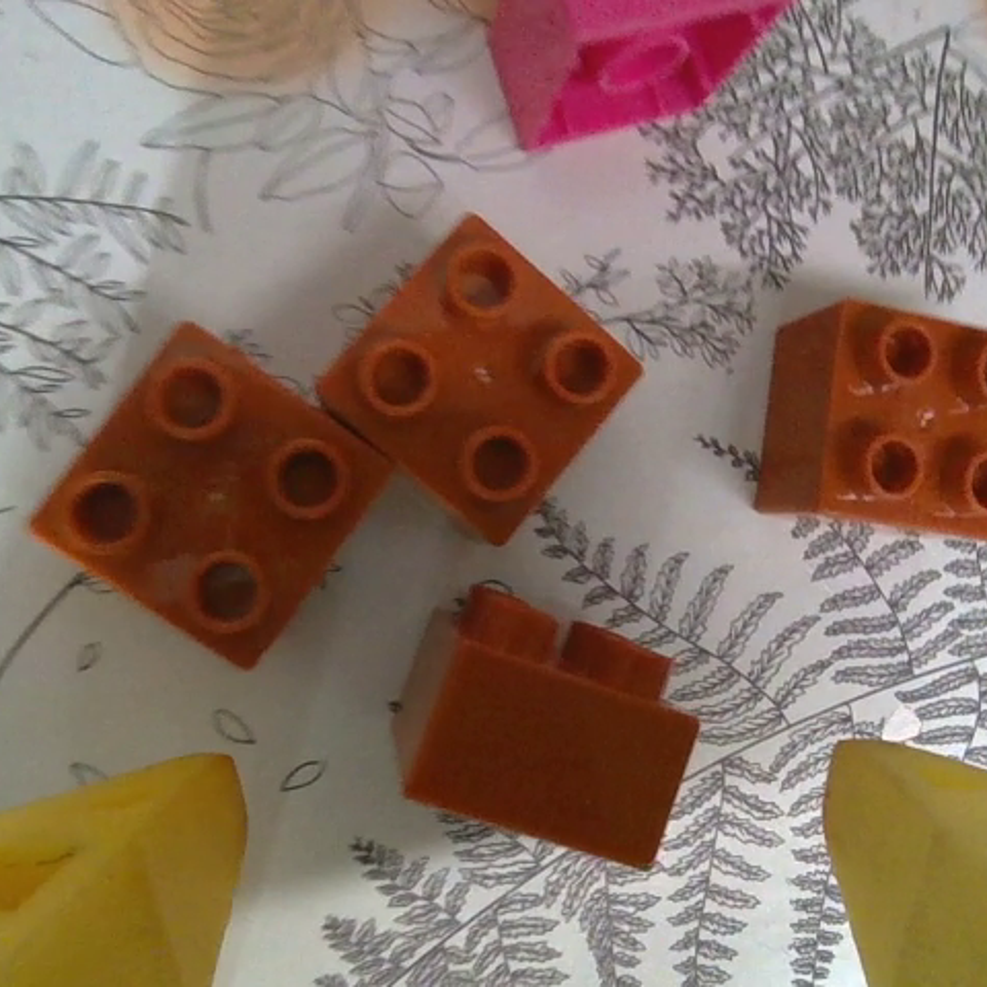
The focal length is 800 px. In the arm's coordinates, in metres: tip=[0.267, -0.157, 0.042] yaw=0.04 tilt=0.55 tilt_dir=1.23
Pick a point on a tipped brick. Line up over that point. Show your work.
Tipped brick: pixel (550, 737)
Where the gripper would land: (533, 786)
Gap right in the image ≈ 0.002 m
Gap up in the image ≈ 0.006 m
Image right, in the arm's axes = (cos(yaw), sin(yaw)) = (cos(0.04), sin(0.04)) = (0.999, 0.040)
Image up, in the arm's axes = (-sin(yaw), cos(yaw)) = (-0.040, 0.999)
Move = gap right × image right + gap up × image up = 0.002 × (0.999, 0.040) + 0.006 × (-0.040, 0.999) = (0.002, 0.006) m
Goal = tip + move = (0.267, -0.157) + (0.002, 0.006) = (0.269, -0.151) m
Distance to move = √(0.002² + 0.006²) = 0.006 m
Lined up to begin with (within 0.02 m)? 0.006 < 0.02, so yes
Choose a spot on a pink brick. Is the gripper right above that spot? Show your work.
Pink brick: pixel (628, 52)
Where the gripper would land: (533, 786)
Gap right in the image ≈ 0.016 m
Gap up in the image ≈ 0.092 m
Image right, in the arm's axes = (cos(yaw), sin(yaw)) = (cos(0.04), sin(0.04)) = (0.999, 0.040)
Image up, in the arm's axes = (-sin(yaw), cos(yaw)) = (-0.040, 0.999)
Move = gap right × image right + gap up × image up = 0.016 × (0.999, 0.040) + 0.092 × (-0.040, 0.999) = (0.012, 0.093) m
Goal = tip + move = (0.267, -0.157) + (0.012, 0.093) = (0.279, -0.064) m
Distance to move = √(0.012² + 0.093²) = 0.094 m
Lined up (within 0.02 m)? 0.094 ≥ 0.02, so no
